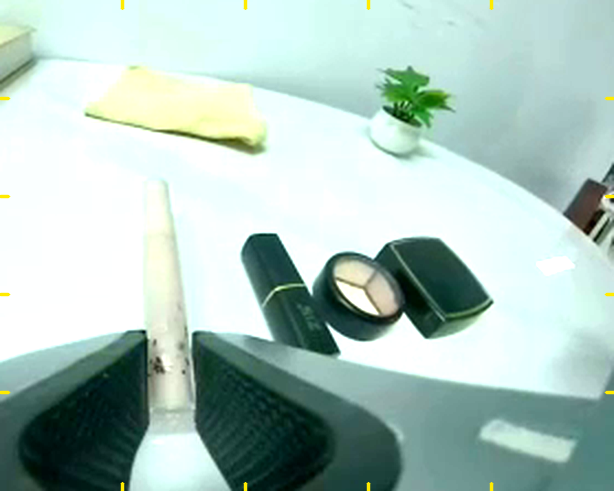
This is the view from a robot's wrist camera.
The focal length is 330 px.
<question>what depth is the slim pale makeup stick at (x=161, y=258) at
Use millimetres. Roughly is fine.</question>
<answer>131</answer>
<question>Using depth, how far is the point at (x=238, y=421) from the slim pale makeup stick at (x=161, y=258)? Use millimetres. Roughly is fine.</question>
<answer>72</answer>
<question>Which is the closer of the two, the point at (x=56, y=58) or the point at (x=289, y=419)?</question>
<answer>point at (x=289, y=419)</answer>
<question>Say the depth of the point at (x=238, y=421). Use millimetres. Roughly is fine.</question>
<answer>95</answer>
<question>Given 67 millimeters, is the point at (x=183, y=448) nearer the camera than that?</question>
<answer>No.</answer>
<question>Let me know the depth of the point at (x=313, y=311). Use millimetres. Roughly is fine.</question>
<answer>159</answer>
